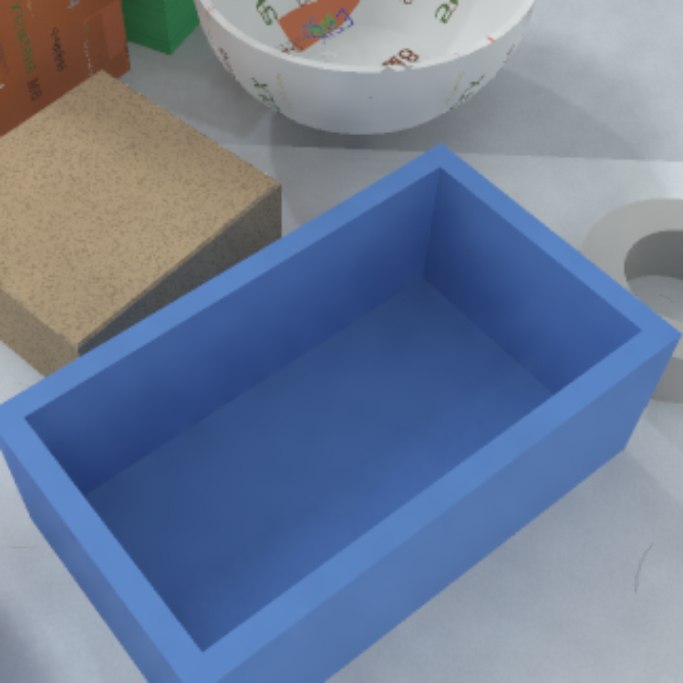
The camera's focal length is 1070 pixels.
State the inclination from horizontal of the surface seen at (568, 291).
Roughly 90 deg.
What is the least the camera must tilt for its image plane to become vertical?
Roughly 53 deg.
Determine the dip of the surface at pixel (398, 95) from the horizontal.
Roughly 81 deg.
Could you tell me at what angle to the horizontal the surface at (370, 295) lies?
Roughly 89 deg.
